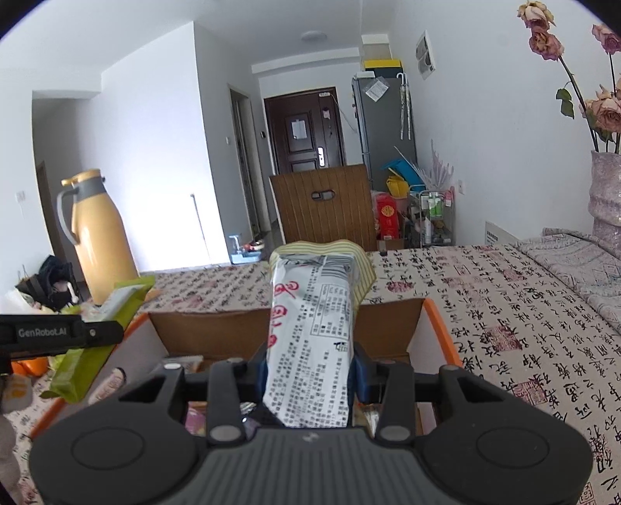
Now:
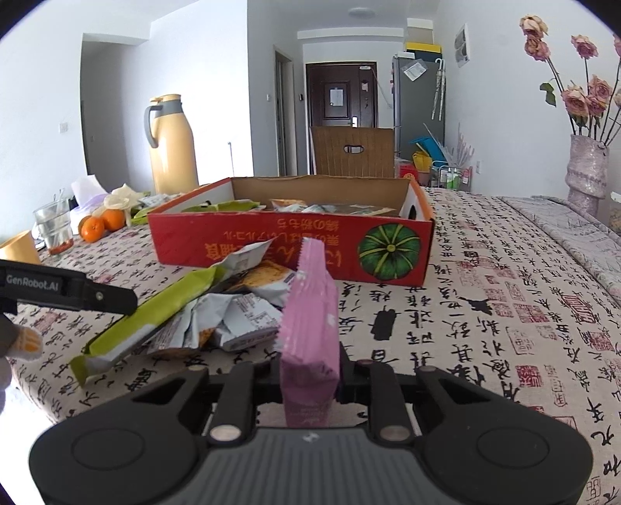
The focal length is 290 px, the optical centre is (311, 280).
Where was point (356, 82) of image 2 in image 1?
[318, 111]
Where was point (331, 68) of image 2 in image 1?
[290, 100]
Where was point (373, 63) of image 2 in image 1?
[332, 88]
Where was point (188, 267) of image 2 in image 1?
out of view
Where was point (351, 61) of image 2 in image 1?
[309, 90]
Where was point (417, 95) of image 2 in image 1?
[382, 116]
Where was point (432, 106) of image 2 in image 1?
[399, 125]
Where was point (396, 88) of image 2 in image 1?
[359, 111]
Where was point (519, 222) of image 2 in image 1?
[558, 297]
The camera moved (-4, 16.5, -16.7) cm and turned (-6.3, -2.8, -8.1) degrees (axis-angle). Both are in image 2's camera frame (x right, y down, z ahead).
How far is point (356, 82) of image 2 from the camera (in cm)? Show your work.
Match in image 1: (318, 111)
Lens distortion: too large to triangulate
Depth ≈ 388.4 cm
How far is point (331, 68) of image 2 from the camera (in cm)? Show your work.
Match in image 1: (290, 100)
Lens distortion: too large to triangulate
Depth ≈ 382.4 cm
